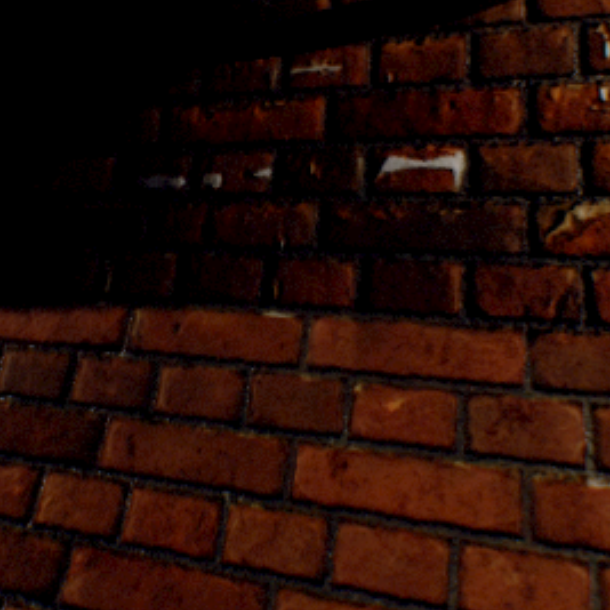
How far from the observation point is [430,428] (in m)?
1.07

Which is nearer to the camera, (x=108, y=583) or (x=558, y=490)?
(x=558, y=490)

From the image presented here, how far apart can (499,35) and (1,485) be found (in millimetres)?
1071

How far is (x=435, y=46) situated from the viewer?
1162 millimetres

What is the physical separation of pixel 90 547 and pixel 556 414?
0.68m

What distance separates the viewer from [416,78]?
3.83 ft

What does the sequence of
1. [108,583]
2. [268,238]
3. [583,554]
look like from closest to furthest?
[583,554]
[108,583]
[268,238]

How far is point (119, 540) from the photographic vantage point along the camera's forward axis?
1.12 meters

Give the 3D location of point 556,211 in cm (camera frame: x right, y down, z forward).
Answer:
(36, -14, 109)

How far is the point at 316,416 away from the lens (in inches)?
43.8

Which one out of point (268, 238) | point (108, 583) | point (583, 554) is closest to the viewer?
point (583, 554)

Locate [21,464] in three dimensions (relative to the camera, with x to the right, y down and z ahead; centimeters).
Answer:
(-46, 25, 120)

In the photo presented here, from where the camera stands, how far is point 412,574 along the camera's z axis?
101 cm

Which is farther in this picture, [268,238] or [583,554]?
[268,238]

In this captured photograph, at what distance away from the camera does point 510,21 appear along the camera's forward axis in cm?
113

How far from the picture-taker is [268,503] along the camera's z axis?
1085mm

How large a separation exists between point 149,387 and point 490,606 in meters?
0.56

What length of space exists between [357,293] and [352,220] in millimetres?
118

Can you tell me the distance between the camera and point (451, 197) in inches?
44.6

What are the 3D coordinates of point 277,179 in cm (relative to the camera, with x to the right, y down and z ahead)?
(-5, -22, 122)

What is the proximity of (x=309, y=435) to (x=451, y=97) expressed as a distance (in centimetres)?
56

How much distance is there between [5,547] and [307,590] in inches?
18.7

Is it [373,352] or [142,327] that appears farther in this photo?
[142,327]
